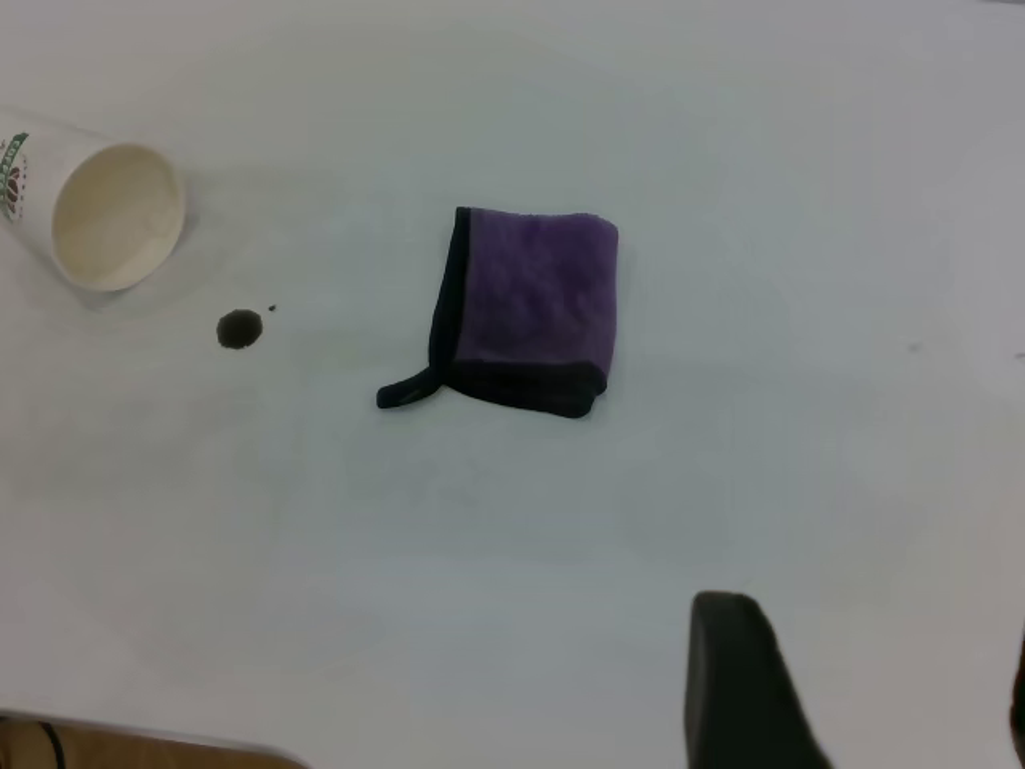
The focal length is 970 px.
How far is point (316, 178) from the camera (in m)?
0.630
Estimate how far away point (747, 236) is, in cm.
59.8
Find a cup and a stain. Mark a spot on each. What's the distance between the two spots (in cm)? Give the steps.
Cup: at (96, 210), depth ≈ 57.8 cm
Stain: at (237, 329), depth ≈ 57.2 cm
Gap in the image plane ≈ 10.9 cm
Depth gap = 57.8 − 57.2 = 0.6 cm
Straight-line distance = √(gap in the image plane² + depth gap²) = √(10.9² + 0.6²) = 10.9 cm
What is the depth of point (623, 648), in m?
0.474
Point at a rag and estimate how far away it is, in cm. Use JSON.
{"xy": [529, 306], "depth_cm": 55.2}
